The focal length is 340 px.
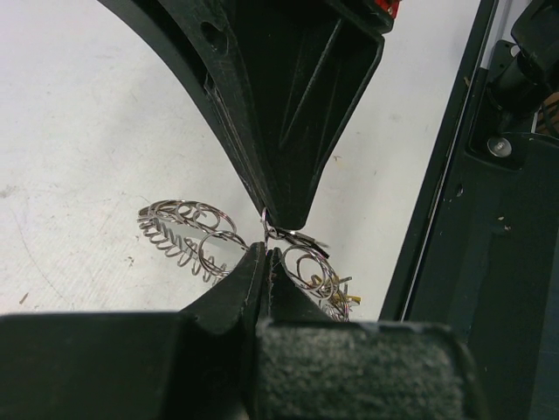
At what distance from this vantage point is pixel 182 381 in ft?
0.12

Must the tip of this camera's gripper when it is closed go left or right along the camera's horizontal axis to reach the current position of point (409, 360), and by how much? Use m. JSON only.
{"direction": "right", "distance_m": 0.017}

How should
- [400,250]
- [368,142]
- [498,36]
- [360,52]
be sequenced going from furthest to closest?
1. [498,36]
2. [368,142]
3. [400,250]
4. [360,52]

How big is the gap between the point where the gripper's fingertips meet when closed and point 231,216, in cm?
24.6

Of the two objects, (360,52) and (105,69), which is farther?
(105,69)

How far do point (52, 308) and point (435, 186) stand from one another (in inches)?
17.66

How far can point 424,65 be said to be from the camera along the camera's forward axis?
473 mm

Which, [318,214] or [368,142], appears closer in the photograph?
[318,214]

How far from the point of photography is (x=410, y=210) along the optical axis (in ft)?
1.31

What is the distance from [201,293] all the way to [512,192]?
38.1 centimetres

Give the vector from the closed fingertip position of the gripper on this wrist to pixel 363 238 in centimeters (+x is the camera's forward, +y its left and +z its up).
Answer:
(23.7, -10.2, -1.0)

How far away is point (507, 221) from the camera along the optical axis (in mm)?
396

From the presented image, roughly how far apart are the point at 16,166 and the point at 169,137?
18.4cm

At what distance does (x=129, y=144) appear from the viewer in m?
0.42

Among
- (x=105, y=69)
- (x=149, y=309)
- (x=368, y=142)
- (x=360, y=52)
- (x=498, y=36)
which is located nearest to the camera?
(x=360, y=52)

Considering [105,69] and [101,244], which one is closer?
[101,244]

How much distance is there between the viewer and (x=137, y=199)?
1.297 feet

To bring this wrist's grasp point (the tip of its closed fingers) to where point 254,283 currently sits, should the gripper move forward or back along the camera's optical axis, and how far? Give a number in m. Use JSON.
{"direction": "back", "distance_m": 0.050}

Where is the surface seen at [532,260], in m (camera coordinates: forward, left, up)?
(0.381, -0.286, -0.052)

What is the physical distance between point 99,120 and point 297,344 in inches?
18.75

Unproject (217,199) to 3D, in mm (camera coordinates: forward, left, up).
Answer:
(397, 70, 16)

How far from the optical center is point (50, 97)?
0.44 metres

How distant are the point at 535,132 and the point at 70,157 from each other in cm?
58.7

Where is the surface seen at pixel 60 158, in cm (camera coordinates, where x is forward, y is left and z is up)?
(41.1, 26.2, 6.6)

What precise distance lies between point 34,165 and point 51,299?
0.17 meters

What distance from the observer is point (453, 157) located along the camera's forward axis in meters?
0.43

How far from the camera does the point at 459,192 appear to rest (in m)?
0.41
